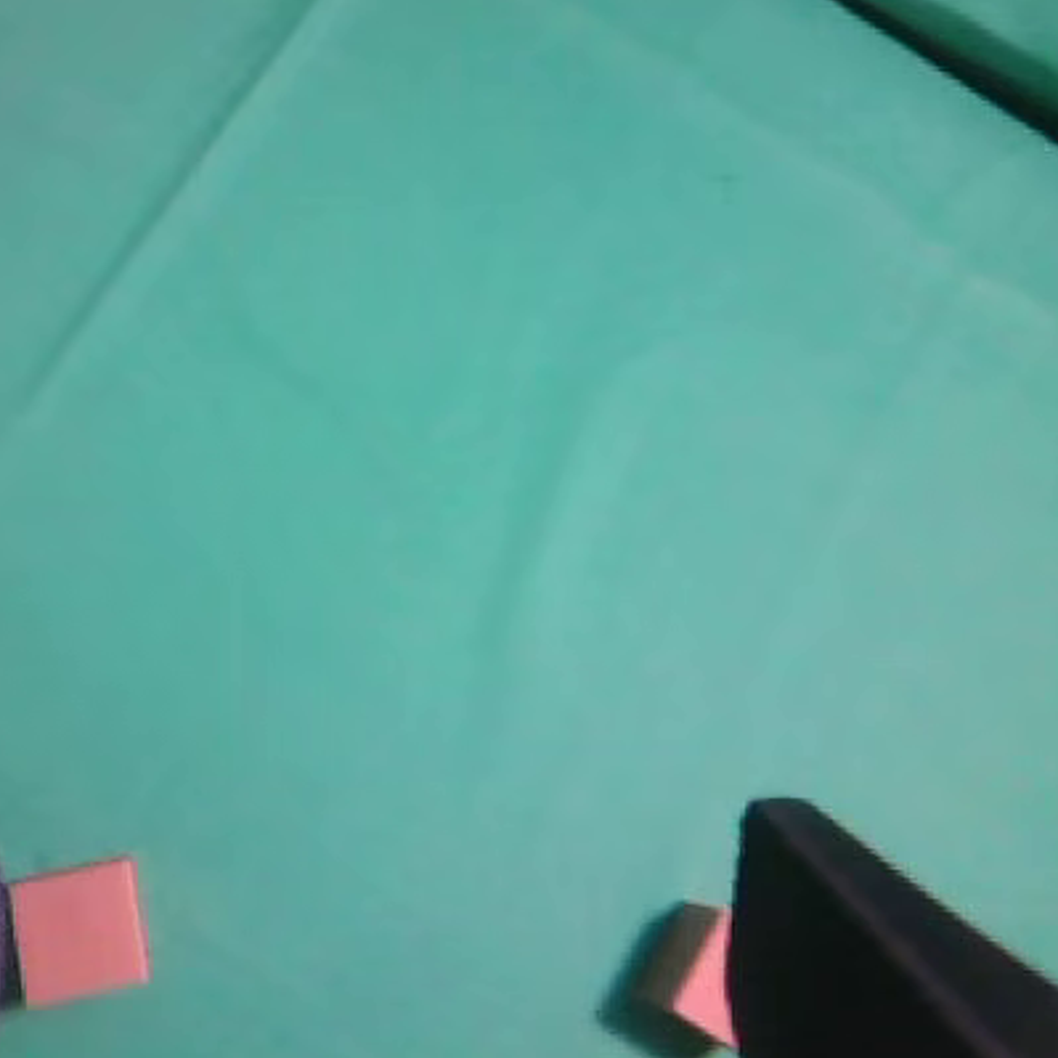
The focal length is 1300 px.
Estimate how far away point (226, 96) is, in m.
0.408
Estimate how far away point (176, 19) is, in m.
0.411
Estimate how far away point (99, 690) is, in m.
0.360
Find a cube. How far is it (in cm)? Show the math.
Location: (80, 940)
Opposite edges: (70, 869), (88, 995)
Size in pixels = √((88 - 70)² + (995 - 869)²) = 127 px
Real size ≈ 3.1 cm
Distance from the camera = focal length × real size / size in pixels = 1300 × 3.1 / 127 = 31.7 cm
